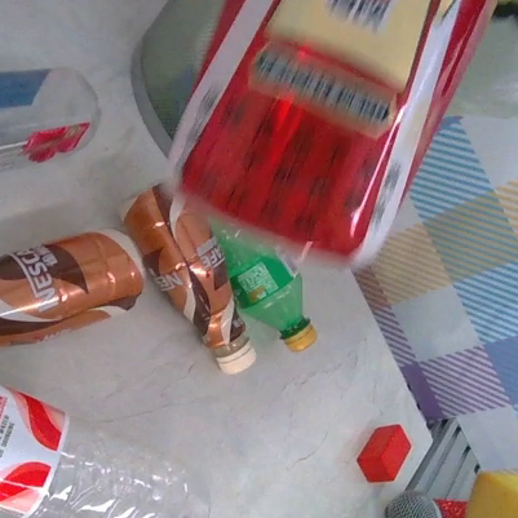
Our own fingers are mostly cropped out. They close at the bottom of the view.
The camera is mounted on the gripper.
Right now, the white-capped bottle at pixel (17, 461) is 18 cm from the gripper tips.
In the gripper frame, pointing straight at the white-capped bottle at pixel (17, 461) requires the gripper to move down.
